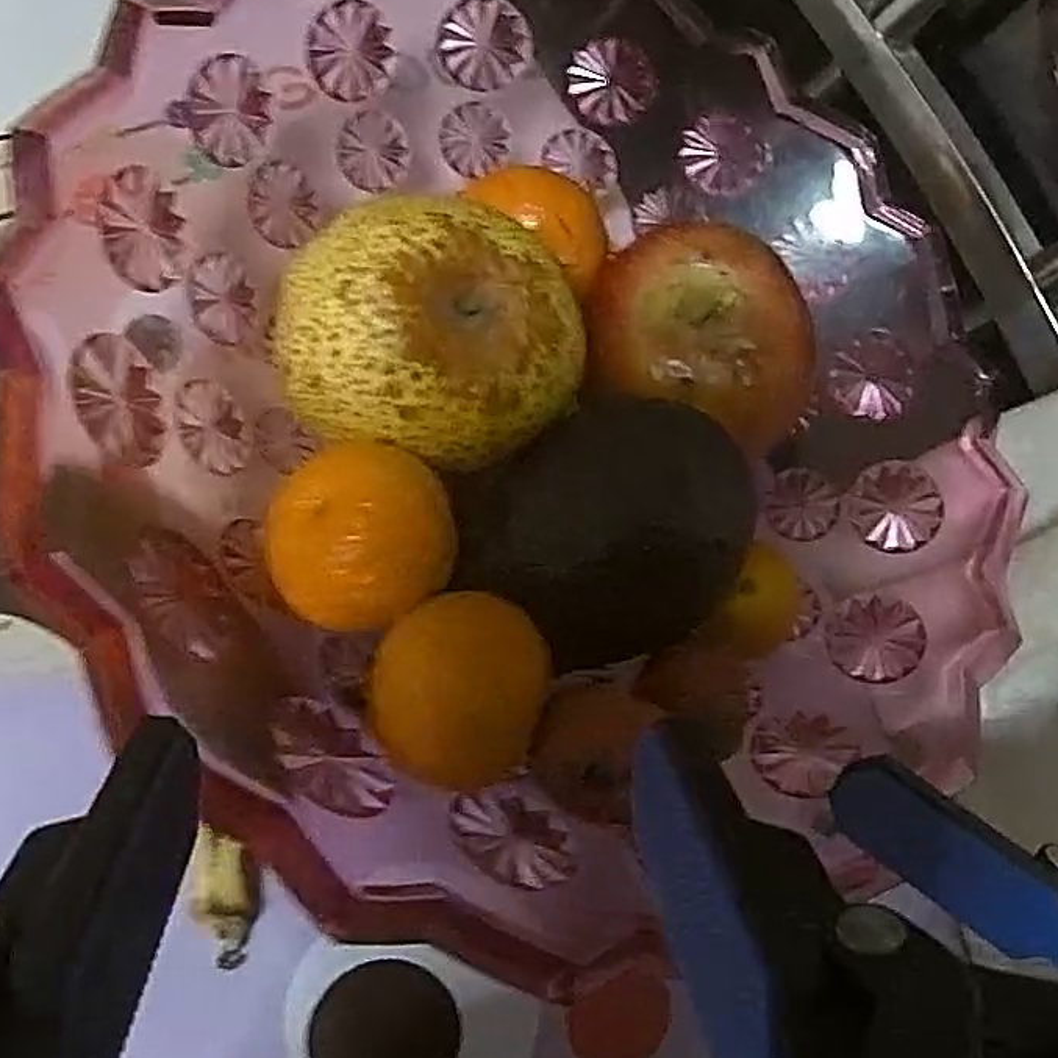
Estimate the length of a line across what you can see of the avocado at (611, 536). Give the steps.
Real size: about 5.5 cm
Edge pixels: (546, 430), (676, 642)
Apparent size = sqrt((676 - 546)^2 + (642 - 430)^2) = 249 px
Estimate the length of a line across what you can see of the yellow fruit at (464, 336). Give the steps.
Real size: about 6.9 cm
Edge pixels: (280, 290), (581, 366)
Apparent size = sqrt((581 - 280)^2 + (366 - 290)^2) = 310 px
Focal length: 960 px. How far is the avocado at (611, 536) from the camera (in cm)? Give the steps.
Distance = focal length * real size / apparent size = 960 * 5.5 / 249 = 21.2 cm
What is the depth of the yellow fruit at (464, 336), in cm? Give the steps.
Distance = focal length * real size / apparent size = 960 * 6.9 / 310 = 21.4 cm
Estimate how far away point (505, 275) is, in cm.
20.4
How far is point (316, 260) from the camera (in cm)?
20.5
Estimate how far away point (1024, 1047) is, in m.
0.061
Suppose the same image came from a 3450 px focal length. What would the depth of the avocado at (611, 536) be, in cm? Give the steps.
Distance = focal length * real size / apparent size = 3450 * 5.5 / 249 = 76.2 cm
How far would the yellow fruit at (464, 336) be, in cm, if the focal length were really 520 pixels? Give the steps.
Distance = focal length * real size / apparent size = 520 * 6.9 / 310 = 11.6 cm
